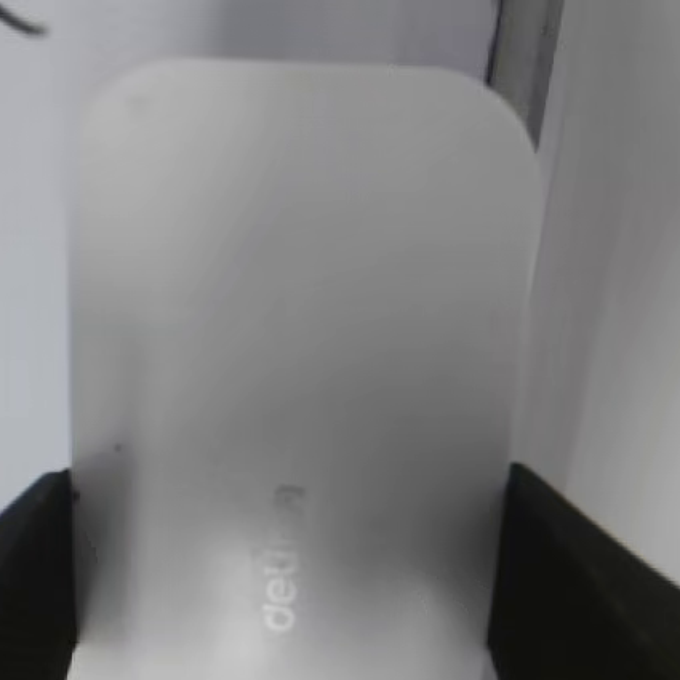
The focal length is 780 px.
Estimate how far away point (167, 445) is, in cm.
11.1
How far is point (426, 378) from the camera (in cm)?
10.9
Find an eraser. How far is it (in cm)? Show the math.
Pixel: (295, 320)
Edges: (73, 412), (511, 416)
Apparent span = sqrt((511 - 73)^2 + (416 - 412)^2) = 438 px
Actual span ≈ 6.2 cm
Depth = focal length * actual span / apparent span = 780 * 6.2 / 438 = 11.0 cm
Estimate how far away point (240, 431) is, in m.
0.110
